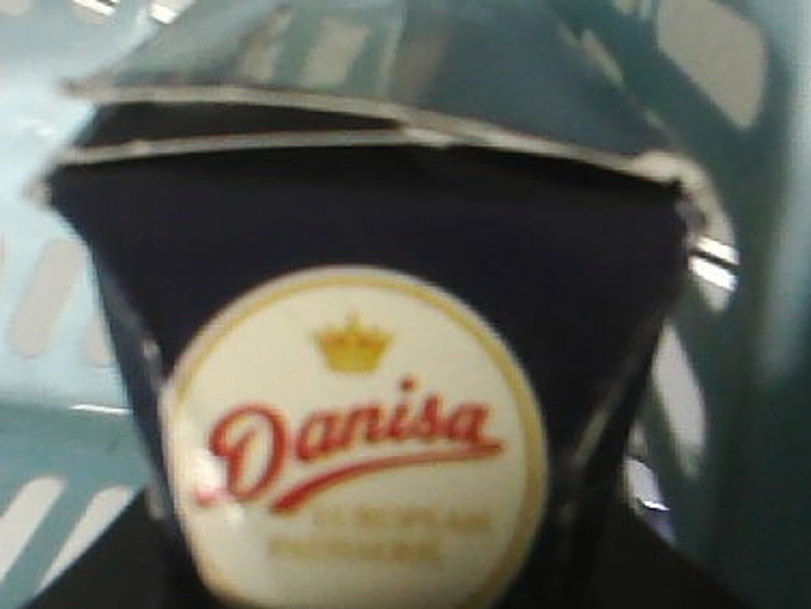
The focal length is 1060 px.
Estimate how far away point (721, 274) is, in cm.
11.5
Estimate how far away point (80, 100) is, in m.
0.241
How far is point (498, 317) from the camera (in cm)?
7.1
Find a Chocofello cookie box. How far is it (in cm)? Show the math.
Location: (388, 233)
Edge pixels: (138, 424), (683, 271)
Span in pixels = √((683 - 138)² + (424 - 271)²) = 566 px
Physical span ≈ 3.9 cm
Depth = focal length · physical span / span in pixels = 1060 · 3.9 / 566 = 7.3 cm
